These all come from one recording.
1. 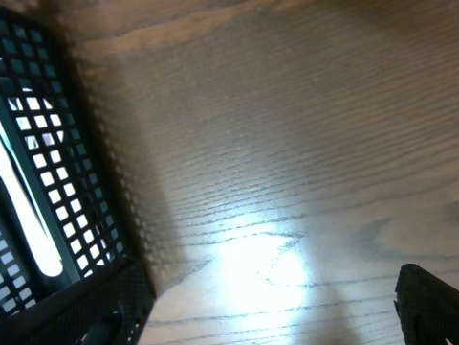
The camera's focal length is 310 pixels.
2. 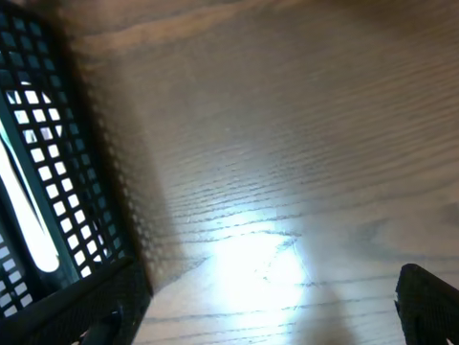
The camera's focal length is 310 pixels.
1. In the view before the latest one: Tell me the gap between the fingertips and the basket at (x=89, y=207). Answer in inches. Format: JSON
{"value_in": 8}
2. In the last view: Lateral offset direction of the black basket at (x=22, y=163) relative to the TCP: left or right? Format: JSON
{"value": "left"}
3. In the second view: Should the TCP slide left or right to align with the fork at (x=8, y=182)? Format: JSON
{"value": "left"}
